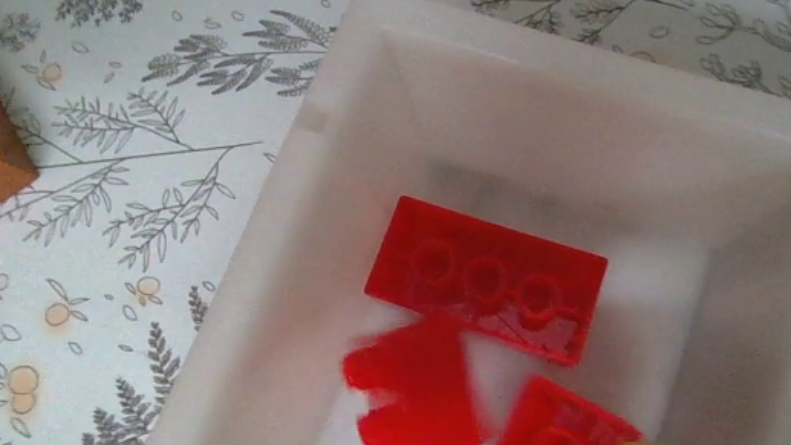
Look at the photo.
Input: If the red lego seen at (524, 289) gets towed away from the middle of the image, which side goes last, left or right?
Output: left
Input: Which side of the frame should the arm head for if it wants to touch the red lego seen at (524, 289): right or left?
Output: right
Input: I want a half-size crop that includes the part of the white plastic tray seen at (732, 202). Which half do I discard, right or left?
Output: left
